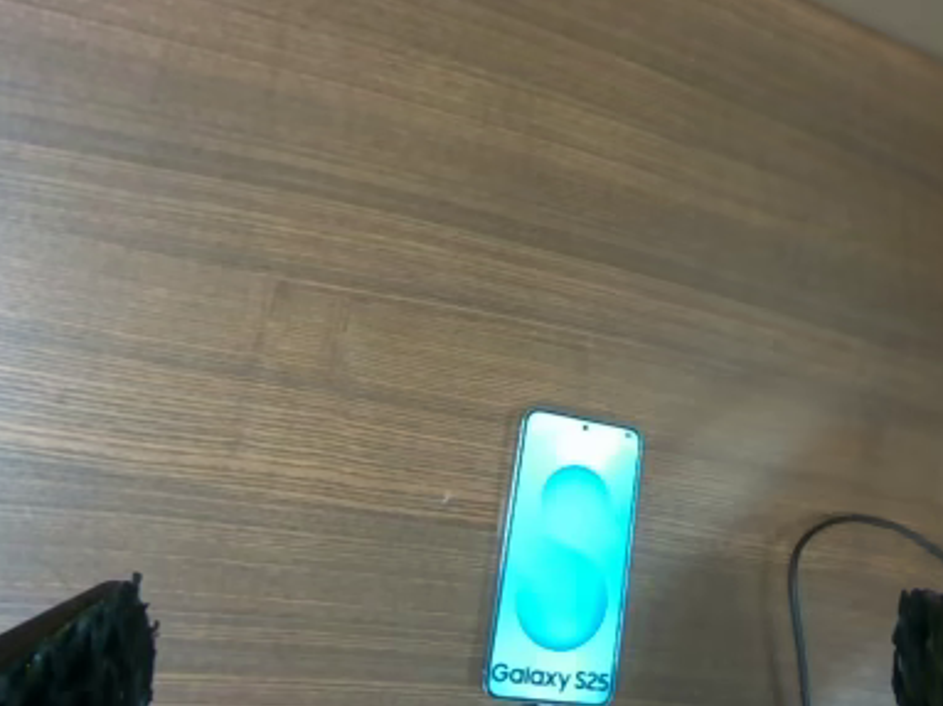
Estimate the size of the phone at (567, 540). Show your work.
True size ≈ 14.5 cm
Opposite edges: (547, 701), (583, 418)
Apparent size = √((583 - 547)² + (701 - 418)²) = 285 px
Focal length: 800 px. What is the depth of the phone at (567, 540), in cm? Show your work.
Depth = focal length · true size / apparent size = 800 · 14.5 / 285 = 40.7 cm
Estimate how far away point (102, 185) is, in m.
0.375
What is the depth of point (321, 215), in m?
0.411
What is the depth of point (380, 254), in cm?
41.8
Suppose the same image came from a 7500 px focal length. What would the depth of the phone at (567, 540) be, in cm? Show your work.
Depth = focal length · true size / apparent size = 7500 · 14.5 / 285 = 381.6 cm
